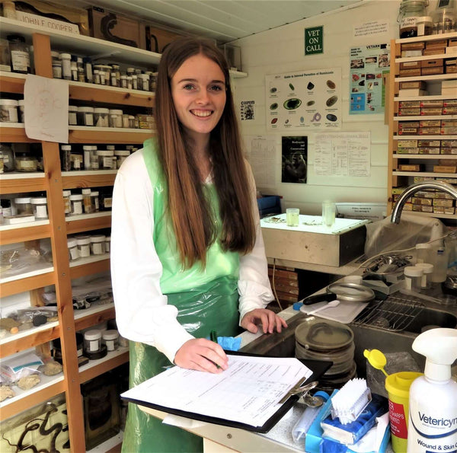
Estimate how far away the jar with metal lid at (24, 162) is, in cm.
189.1
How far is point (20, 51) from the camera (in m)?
1.793
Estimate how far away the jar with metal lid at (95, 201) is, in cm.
217.6
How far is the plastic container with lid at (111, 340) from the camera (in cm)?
230.5
